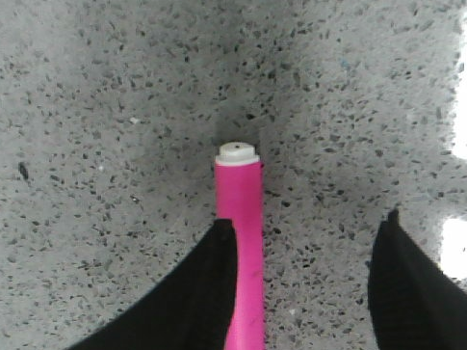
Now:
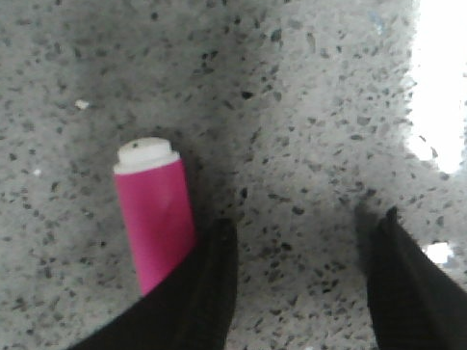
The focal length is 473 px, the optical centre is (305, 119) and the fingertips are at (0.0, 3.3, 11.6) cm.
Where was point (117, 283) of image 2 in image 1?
[154, 252]
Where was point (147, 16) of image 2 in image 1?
[182, 59]
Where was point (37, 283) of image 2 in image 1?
[96, 250]
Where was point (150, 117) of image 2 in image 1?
[181, 130]
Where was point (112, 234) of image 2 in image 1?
[151, 215]
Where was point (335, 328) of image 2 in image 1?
[312, 295]
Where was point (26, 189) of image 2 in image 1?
[93, 180]
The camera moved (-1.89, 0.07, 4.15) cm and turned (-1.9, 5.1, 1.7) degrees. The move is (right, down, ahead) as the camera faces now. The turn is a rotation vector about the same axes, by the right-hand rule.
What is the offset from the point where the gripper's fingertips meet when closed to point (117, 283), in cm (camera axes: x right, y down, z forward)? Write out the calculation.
Match in image 1: (154, 252)
Lens distortion: small
Corrected for the turn = (154, 252) rotated by (1.9, -5.1, -1.7) degrees = (112, 244)
Shift in y = 244 - 283 = -39 px
Pixels from centre = 244 - 119 = 125 px
Depth = (focal length × move down - pixels from centre × move ahead) / shift = (473 × 0.07 - 125 × 4.15) / (-39) = (33.11 - 518.75) / (-39) = -485.64 / (-39) = 12.5 cm
Right of the camera = (x - centre x) × depth / focal length = (117 - 305) × 12.5 / 473 = -5.0 cm
Down from the camera = (y - centre y) × depth / focal length = (283 - 119) × 12.5 / 473 = 4.3 cm
From the fingertips = (right, down, depth) - fingertips = (-5.0, 4.3, 12.5) - (0.0, 3.3, 11.6) = (-5.0, 1.0, 0.9) cm
Would the fingertips close on that exact spot? maybe
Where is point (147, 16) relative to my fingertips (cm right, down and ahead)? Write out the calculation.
Match in image 1: (182, 59)
Lens distortion: small
Corrected for the turn = (182, 59) rotated by (1.9, -5.1, -1.7) degrees = (133, 46)
Shift in y = 46 - 16 = 30 px
Pixels from centre = 46 - 119 = -73 px
Depth = (focal length × move down - pixels from centre × move ahead) / shift = (473 × 0.07 - (-73) × 4.15) / 30 = (33.11 - (-302.95)) / 30 = 336.06 / 30 = 11.2 cm
Right of the camera = (x - centre x) × depth / focal length = (147 - 305) × 11.2 / 473 = -3.7 cm
Down from the camera = (y - centre y) × depth / focal length = (16 - 119) × 11.2 / 473 = -2.4 cm
From the fingertips = (right, down, depth) - fingertips = (-3.7, -2.4, 11.2) - (0.0, 3.3, 11.6) = (-3.7, -5.7, -0.4) cm
Would the fingertips close on that exact spot? no
